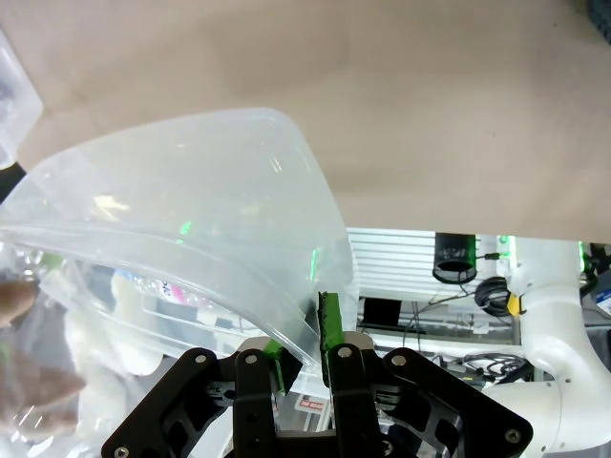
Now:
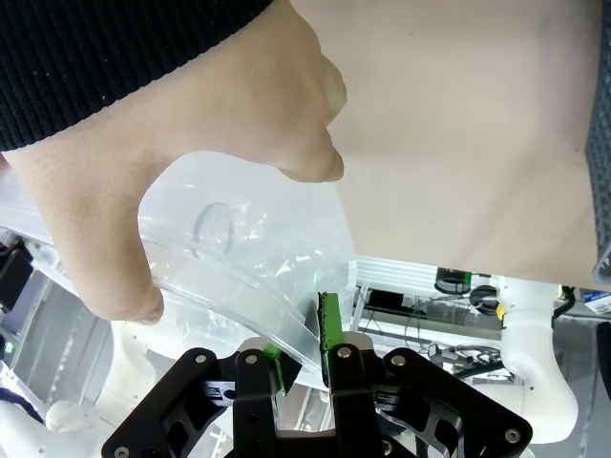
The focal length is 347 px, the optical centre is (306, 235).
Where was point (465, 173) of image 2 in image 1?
[445, 62]
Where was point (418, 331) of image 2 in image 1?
[418, 342]
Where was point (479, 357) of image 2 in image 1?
[490, 368]
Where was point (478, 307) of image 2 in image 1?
[485, 307]
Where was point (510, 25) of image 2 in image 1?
out of view
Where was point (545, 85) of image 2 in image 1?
out of view
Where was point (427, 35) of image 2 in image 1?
out of view
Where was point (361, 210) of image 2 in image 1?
[324, 149]
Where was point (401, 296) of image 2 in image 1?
[398, 303]
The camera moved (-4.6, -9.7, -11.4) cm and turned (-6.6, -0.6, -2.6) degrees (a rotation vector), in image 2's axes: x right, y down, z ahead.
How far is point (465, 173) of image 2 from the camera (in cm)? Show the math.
In image 1: (445, 62)
Lens distortion: too large to triangulate
Depth by eye ≈ 33.7 cm
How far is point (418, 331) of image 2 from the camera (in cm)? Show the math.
In image 1: (418, 342)
Lens distortion: too large to triangulate
Depth by eye ≈ 100.9 cm
